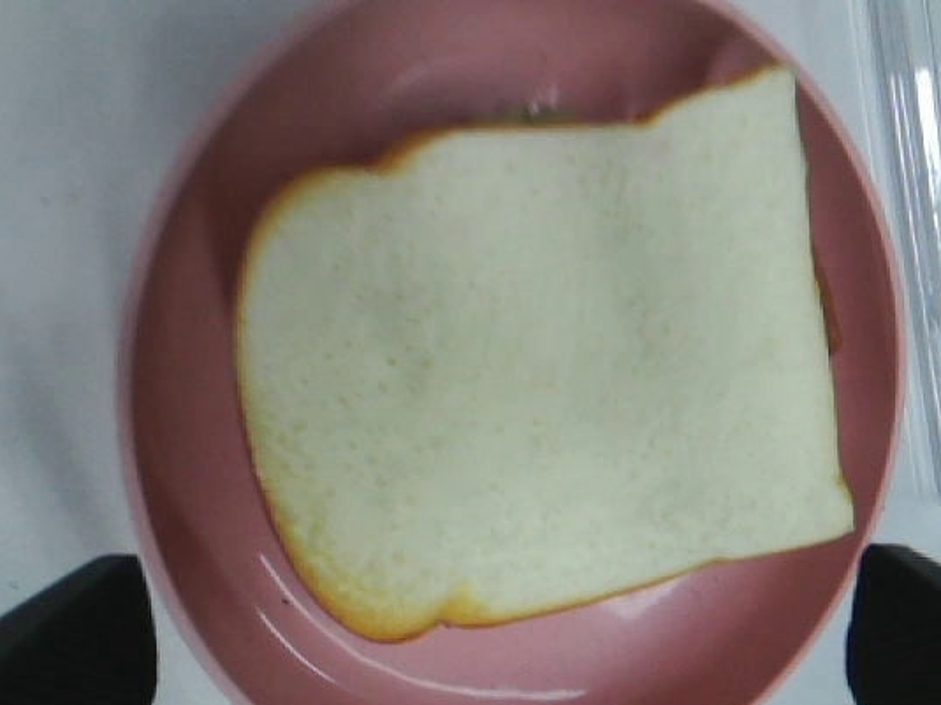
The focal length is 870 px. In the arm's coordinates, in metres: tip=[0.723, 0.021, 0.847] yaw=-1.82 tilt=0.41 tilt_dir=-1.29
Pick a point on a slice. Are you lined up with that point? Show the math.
Slice: pixel (537, 385)
Going straight down, the gripper lands at: (369, 469)
Gap right in the picture ≈ 0.038 m
Gap up in the picture ≈ 0.018 m
Picture right, in the arm's axes = (cos(yaw), sin(yaw)) = (cos(-1.82), sin(-1.82)) = (-0.247, -0.969)
Picture up, in the arm's axes = (-sin(yaw), cos(yaw)) = (0.969, -0.247)
Move = gap right · picture right + gap up · picture up = 0.038 · (-0.247, -0.969) + 0.018 · (0.969, -0.247) = (0.008, -0.041) m
Goal = tip + move = (0.723, 0.021) + (0.008, -0.041) = (0.731, -0.020) m
Length of the move = √(0.008² + (-0.041)²) = 0.042 m
Lined up (within 0.02 m)? 0.042 ≥ 0.02, so no
